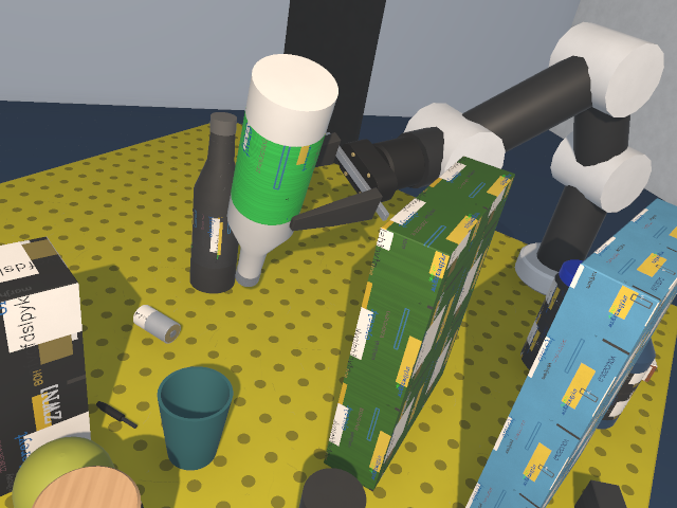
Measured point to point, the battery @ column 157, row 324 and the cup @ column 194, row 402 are 14.0 cm apart.
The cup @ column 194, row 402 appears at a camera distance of 55.4 cm.
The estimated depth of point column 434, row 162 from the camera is 68.8 cm.
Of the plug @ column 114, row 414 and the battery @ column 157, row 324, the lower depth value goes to the plug.
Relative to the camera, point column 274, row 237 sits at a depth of 61.2 cm.
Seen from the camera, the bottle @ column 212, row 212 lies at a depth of 69.6 cm.
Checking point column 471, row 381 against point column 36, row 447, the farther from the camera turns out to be point column 471, row 381.
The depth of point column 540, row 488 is 45.5 cm.
